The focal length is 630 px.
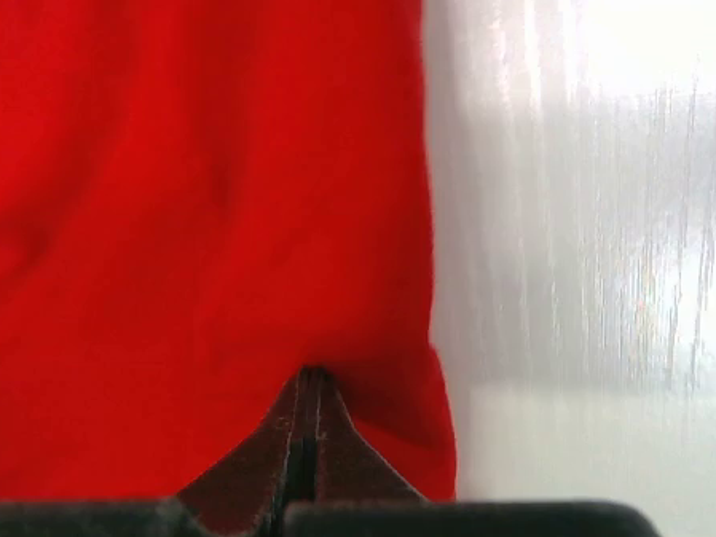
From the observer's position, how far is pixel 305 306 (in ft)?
0.486

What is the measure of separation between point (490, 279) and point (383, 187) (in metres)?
0.033

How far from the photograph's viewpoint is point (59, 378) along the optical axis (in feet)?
0.602

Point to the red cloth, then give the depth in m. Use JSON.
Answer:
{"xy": [112, 161], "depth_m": 0.153}

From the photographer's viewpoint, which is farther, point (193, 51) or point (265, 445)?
point (193, 51)

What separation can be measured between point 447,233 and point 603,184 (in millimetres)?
34

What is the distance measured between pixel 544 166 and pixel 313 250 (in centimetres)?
5.3

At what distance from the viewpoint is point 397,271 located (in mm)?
143

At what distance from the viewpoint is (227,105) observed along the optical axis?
0.141 m

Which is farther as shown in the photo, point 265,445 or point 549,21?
point 549,21

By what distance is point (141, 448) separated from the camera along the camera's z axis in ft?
0.611

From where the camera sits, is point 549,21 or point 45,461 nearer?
point 549,21

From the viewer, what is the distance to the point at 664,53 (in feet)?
0.404

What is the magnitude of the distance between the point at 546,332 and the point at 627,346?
0.018m

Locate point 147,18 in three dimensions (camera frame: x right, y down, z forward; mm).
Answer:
(-45, -54, 139)

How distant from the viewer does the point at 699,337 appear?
140 mm

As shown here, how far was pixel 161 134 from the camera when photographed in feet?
0.480

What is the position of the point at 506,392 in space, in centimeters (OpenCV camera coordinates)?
(3.6, 3.0, 15.5)
